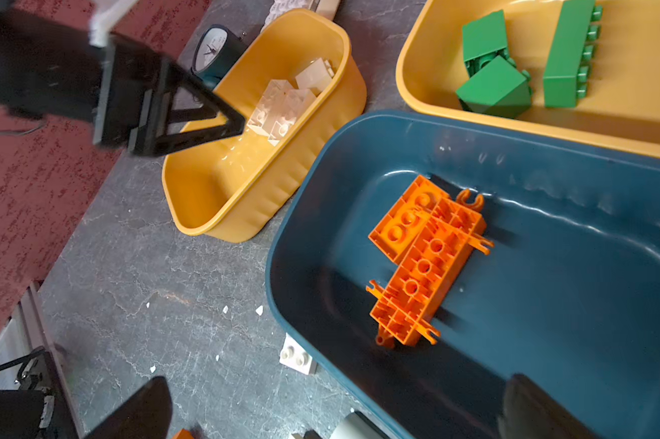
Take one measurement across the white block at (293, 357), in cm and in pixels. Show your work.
Real size ≈ 3.0 cm
Opposite edges: (283, 347), (310, 374)
Apparent size = √((310 − 283)² + (374 − 347)²) = 38 px
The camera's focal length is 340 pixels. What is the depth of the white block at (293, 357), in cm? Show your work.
Distance from the camera = focal length × real size ÷ apparent size = 340 × 3.0 ÷ 38 = 26.8 cm
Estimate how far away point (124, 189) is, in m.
0.592
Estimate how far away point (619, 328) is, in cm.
18.6
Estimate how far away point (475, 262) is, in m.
0.239
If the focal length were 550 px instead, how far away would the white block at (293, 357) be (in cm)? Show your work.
Distance from the camera = focal length × real size ÷ apparent size = 550 × 3.0 ÷ 38 = 43.4 cm
